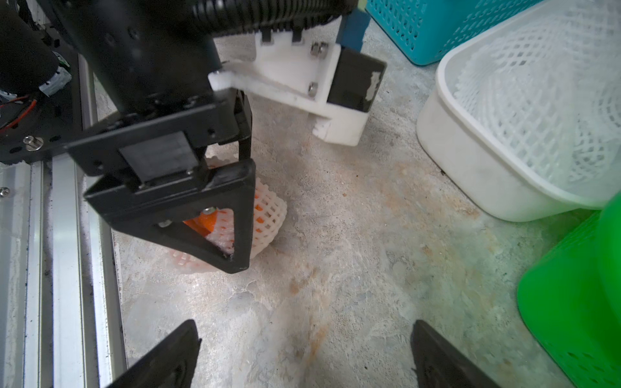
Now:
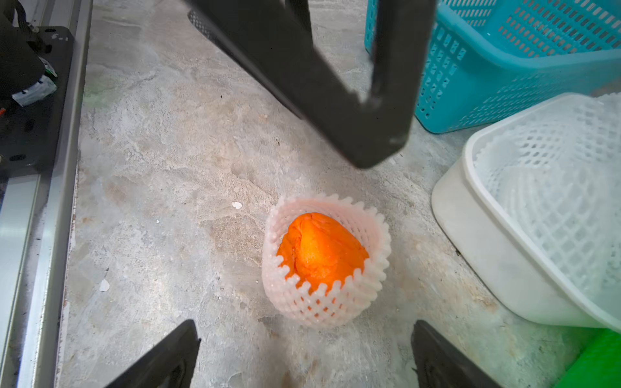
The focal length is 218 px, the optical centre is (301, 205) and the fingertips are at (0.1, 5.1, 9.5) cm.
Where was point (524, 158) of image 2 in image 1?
[500, 69]
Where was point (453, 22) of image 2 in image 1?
out of view
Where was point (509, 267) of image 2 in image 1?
[482, 171]
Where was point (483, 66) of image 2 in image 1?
out of view
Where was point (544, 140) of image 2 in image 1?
[522, 48]
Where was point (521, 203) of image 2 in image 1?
[491, 109]
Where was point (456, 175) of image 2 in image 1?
[433, 96]
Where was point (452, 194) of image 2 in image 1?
[430, 116]
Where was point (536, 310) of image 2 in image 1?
[512, 207]
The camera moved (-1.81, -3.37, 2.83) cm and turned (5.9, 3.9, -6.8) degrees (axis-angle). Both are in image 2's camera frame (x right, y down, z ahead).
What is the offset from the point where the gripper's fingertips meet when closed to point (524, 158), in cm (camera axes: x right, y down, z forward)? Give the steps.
Same point in image 1: (500, 69)
Lens distortion: small
Corrected for the turn = (500, 69) rotated by (-5.9, -3.9, 6.8) degrees = (477, 125)
Parallax in x = 477 - 524 = -47 px
Pixels from centre = 477 - 301 = 176 px
Depth = (focal length * move right - pixels from centre * move ahead) / parallax = (218 * (-1.81) - 176 * 2.83) / (-47) = (-394.58 - 498.08) / (-47) = -892.66 / (-47) = 19.0 cm
Right of the camera: about 19.5 cm
Down from the camera: about -3.8 cm
From the fingertips = (right, down, depth) - fingertips = (19.5, -3.8, 19.0) - (0.1, 5.1, 9.5) = (19.4, -8.9, 9.5) cm
Between the fingers? no
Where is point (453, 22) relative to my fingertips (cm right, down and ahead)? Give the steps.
Same point in image 1: out of view, so can't triangulate
Estimated depth: about 19.0 cm
Right of the camera: about 13.3 cm
Down from the camera: about -14.9 cm
From the fingertips = (right, down, depth) - fingertips = (13.3, -14.9, 19.0) - (0.1, 5.1, 9.5) = (13.2, -20.0, 9.5) cm
Between the fingers? no
